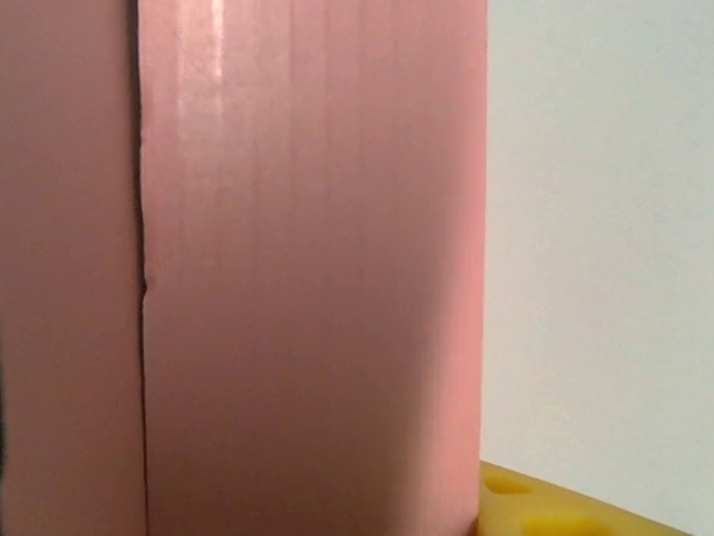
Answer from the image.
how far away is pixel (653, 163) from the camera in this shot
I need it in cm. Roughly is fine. Close to 21 cm.
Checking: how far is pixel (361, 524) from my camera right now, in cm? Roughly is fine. Looks like 6 cm.
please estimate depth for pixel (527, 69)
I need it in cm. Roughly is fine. I'd estimate 23 cm.
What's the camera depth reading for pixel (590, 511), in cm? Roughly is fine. Pixel (590, 511) sits about 7 cm away.
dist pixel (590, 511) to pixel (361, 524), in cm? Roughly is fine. Straight line: 3 cm.
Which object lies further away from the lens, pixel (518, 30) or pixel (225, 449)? I think pixel (518, 30).
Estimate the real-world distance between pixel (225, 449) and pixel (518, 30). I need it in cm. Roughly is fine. Straight line: 22 cm.
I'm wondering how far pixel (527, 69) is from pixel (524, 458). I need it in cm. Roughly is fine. I'd say 14 cm.
